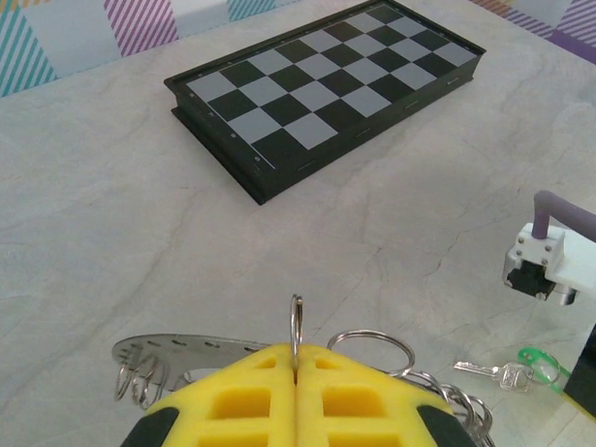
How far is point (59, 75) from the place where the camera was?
48.7 cm

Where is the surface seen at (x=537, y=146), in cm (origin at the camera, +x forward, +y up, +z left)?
(44.2, 8.9, -27.8)

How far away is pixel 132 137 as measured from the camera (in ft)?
1.38

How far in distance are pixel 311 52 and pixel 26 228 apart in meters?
0.36

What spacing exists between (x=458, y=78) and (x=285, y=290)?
0.36m

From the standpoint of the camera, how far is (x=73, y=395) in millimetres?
268

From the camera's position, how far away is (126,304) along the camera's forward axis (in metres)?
0.31

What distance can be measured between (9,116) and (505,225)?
55.4 centimetres

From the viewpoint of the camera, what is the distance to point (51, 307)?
0.30 meters

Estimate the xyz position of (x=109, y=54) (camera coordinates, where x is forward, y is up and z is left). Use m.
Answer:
(0.509, 0.230, 0.257)

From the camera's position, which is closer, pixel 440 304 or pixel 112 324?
pixel 112 324

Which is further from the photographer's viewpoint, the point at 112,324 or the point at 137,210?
the point at 137,210

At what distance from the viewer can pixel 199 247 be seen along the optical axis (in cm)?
34.3

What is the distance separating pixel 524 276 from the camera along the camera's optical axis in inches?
9.20

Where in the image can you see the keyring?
(182, 355)

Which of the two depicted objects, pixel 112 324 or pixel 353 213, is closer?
pixel 112 324

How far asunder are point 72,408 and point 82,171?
232 mm

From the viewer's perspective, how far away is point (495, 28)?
597 mm
